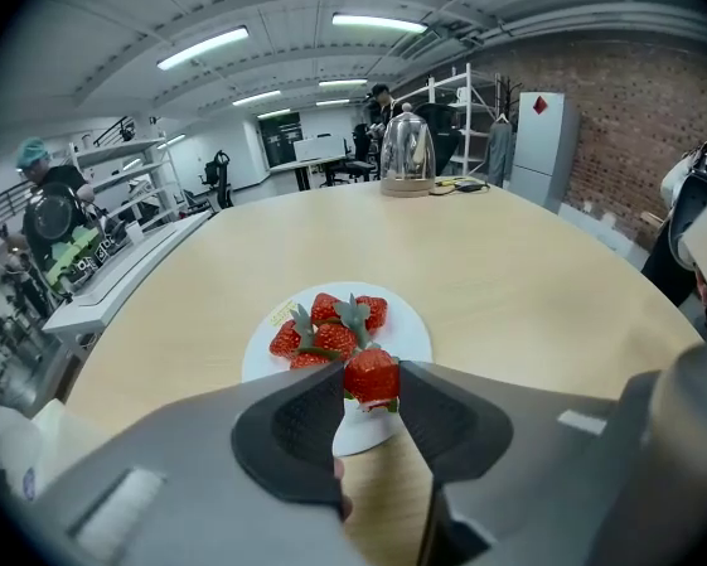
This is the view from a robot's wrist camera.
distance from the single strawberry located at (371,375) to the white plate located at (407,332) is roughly 6.3 centimetres
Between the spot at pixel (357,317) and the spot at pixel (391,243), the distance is 17.1 centimetres.
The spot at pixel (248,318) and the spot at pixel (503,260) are 33.1 centimetres apart.
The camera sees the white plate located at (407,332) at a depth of 15.0 centimetres.
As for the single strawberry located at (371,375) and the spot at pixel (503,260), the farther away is the spot at pixel (503,260).
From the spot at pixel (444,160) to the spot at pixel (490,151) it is 162.3 centimetres.
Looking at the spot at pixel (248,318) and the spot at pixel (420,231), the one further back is the spot at pixel (420,231).
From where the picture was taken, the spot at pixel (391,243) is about 28.0 centimetres away.
